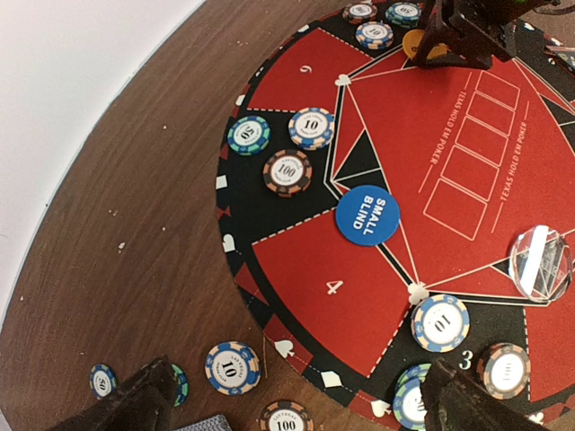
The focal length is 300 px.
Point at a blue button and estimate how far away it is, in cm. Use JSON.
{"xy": [368, 211], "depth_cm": 22.5}
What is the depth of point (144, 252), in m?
0.26
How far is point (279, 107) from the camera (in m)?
0.28
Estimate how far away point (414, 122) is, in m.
0.24
